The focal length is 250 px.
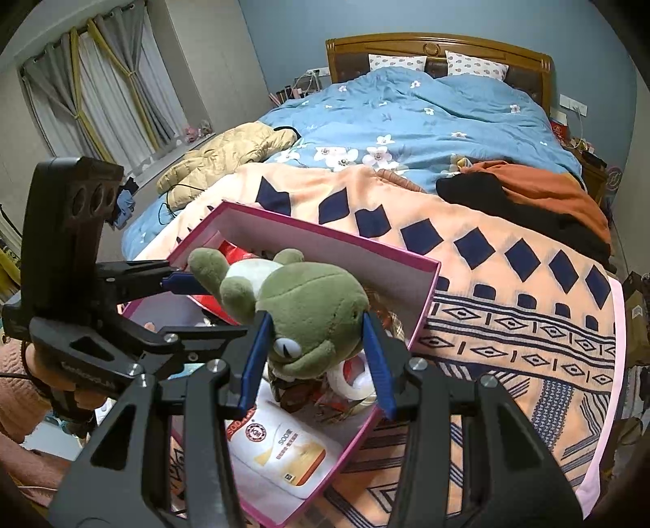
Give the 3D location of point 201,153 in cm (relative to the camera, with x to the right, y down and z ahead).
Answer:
(-53.4, -48.2, 102.6)

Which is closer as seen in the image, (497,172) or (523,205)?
(523,205)

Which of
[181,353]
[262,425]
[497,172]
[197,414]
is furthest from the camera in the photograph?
[497,172]

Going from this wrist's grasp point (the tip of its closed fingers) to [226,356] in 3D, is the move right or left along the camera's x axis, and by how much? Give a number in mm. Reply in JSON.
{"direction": "left", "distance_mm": 34}

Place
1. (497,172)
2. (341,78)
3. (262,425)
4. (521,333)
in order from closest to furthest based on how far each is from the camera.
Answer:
(262,425) < (521,333) < (497,172) < (341,78)

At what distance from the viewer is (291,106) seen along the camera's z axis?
143.6 centimetres

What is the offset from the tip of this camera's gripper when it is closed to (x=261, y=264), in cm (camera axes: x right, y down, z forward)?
(-3.7, -3.0, 3.6)

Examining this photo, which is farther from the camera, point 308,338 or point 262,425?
point 262,425

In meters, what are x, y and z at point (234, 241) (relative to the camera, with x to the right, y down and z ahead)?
(-0.123, -0.021, 0.369)

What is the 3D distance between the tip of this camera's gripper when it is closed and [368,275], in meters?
0.13

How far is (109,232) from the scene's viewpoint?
158.7 centimetres

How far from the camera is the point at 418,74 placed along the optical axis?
3.717 feet

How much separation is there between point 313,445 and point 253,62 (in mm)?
3021

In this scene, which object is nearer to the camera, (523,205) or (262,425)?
(262,425)

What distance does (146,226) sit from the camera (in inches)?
35.59

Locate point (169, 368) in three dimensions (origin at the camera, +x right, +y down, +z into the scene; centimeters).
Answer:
(-6.4, 5.0, 8.8)

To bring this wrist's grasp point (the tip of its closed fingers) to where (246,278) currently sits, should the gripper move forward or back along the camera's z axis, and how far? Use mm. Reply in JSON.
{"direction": "forward", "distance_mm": 24}

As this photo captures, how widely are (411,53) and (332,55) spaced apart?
0.71 metres

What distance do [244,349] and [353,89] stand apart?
1.77m

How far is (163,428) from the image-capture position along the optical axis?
0.06m

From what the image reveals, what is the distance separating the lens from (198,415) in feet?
0.18

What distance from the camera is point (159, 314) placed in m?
0.29

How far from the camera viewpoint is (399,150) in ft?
2.12

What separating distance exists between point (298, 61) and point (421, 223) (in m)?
2.46

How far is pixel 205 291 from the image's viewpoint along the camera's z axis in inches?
7.44

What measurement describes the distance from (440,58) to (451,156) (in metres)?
1.29

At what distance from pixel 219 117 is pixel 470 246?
8.287 ft
